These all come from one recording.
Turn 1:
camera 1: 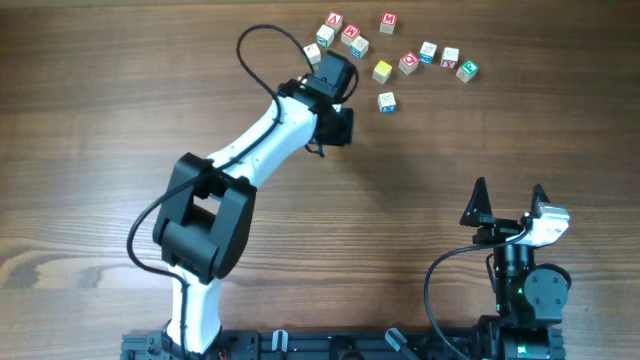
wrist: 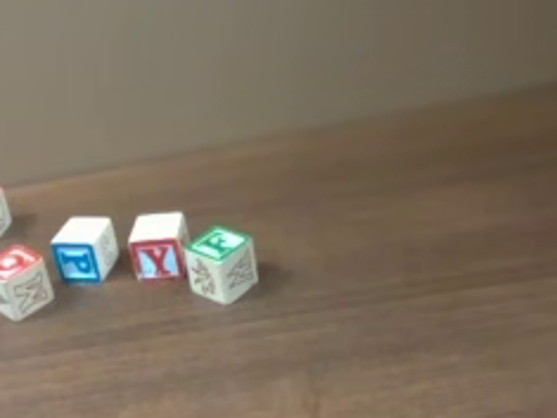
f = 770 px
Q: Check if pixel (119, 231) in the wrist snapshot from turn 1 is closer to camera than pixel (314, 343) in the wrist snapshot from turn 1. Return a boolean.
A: False
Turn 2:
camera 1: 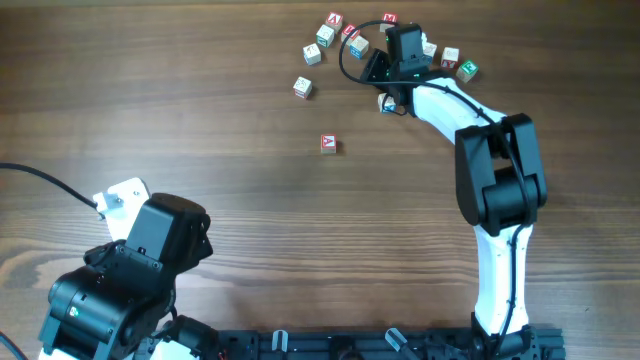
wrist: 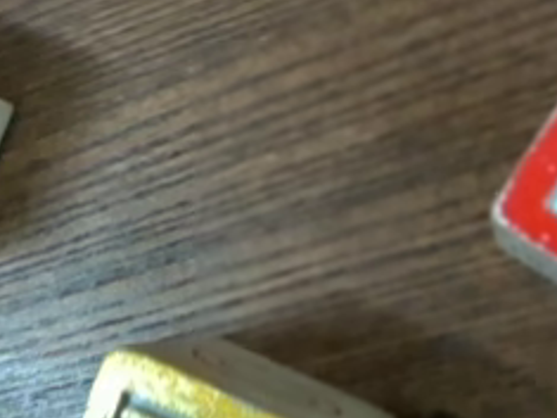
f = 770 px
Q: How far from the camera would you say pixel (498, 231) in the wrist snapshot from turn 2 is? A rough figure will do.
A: Approximately 8 cm.
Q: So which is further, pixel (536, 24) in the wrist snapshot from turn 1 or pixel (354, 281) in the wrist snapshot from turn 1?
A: That would be pixel (536, 24) in the wrist snapshot from turn 1.
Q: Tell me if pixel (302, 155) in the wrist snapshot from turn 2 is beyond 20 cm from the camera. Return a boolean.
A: False
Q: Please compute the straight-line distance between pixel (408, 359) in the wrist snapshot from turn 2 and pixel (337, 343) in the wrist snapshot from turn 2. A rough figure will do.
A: It's about 1 cm.
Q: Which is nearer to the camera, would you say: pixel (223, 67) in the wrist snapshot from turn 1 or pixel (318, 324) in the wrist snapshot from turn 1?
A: Pixel (318, 324) in the wrist snapshot from turn 1 sits closer.
